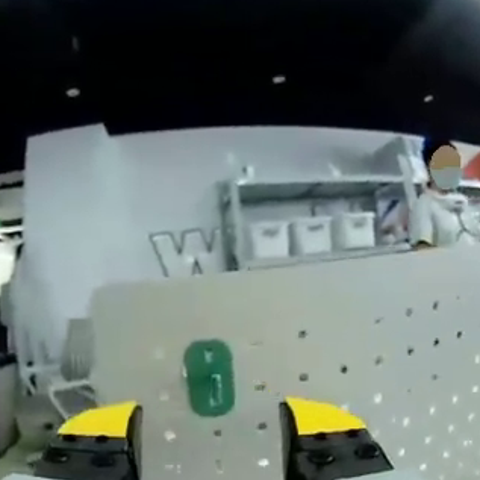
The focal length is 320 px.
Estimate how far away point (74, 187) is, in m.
2.433
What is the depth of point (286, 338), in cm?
16.8
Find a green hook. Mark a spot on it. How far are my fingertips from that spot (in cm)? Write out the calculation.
Where the fingertips would meet: pixel (199, 377), depth ≈ 12.4 cm
Green hook: pixel (209, 379), depth ≈ 16.3 cm
Forward = object depth − fingertip depth = 16.3 − 12.4 = 3.9 cm
Right of the fingertips ≈ 0.5 cm
Down from the fingertips ≈ 1.7 cm
Straight-line distance = √(forward² + right² + down²) = √(3.9² + 0.5² + 1.7²) = 4.3 cm
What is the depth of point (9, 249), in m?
2.985
